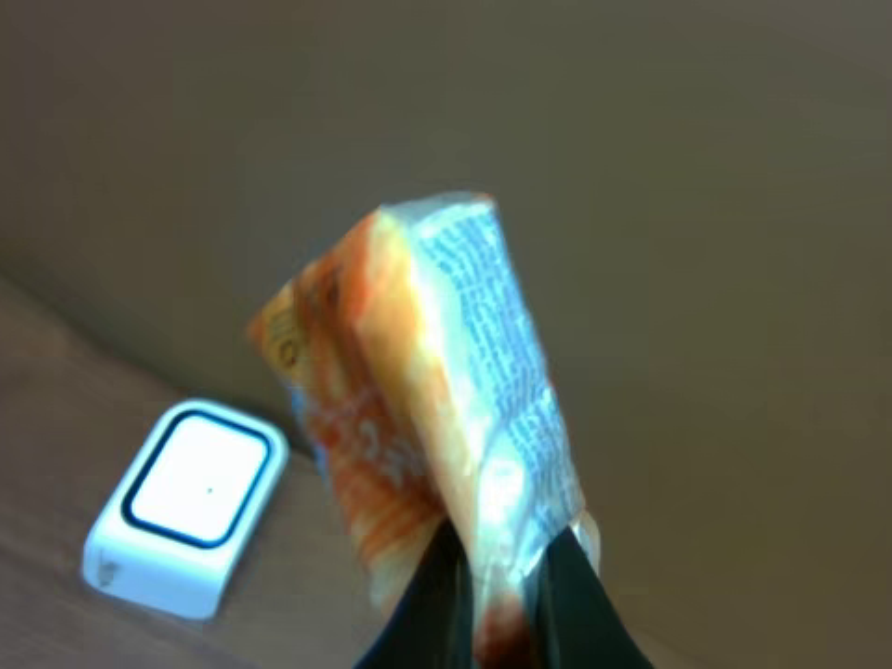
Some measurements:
> is the white barcode scanner narrow enough for a gripper opening of 50mm? Answer yes or no.
No.
> Seen from the camera, does the packet have to move closer or farther to get over to the white barcode scanner?
Farther.
> To end up at the packet, should the white barcode scanner be nudged left or right?
Right.
> To reach the packet in this image, which way should the white barcode scanner go vertically?
Up.
